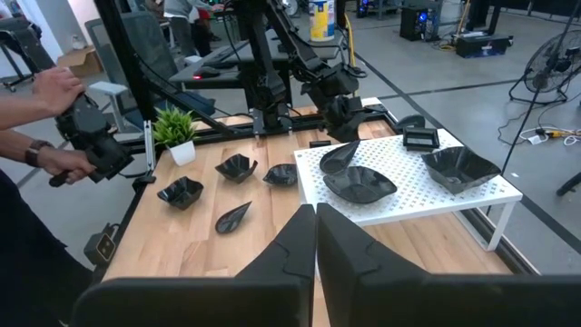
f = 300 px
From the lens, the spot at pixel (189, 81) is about 131cm away.
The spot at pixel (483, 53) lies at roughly 385cm from the camera.
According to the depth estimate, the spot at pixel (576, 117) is 240cm from the camera.
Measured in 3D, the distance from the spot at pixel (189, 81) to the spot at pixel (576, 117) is 301cm.
